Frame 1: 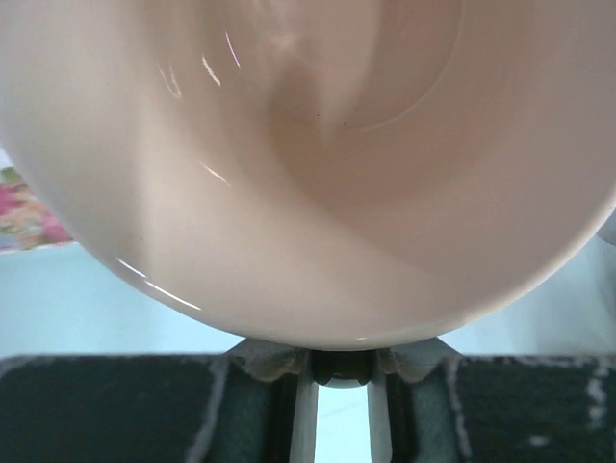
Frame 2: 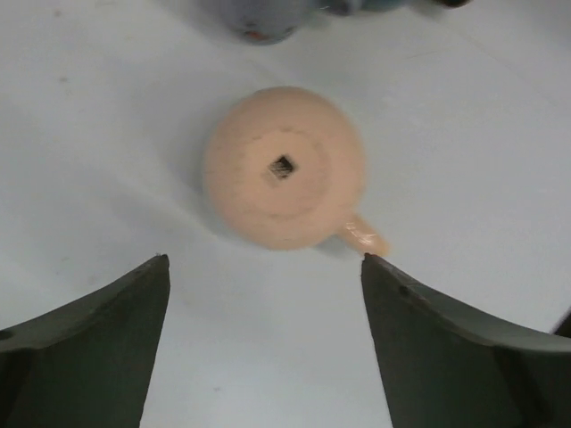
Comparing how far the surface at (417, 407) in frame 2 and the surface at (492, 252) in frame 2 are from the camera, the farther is the surface at (492, 252) in frame 2.
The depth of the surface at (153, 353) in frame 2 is 4.9 inches.
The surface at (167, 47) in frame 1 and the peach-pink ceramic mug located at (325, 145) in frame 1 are 2.1 inches apart.
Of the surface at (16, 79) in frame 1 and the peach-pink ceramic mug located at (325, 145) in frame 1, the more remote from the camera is the peach-pink ceramic mug located at (325, 145) in frame 1.
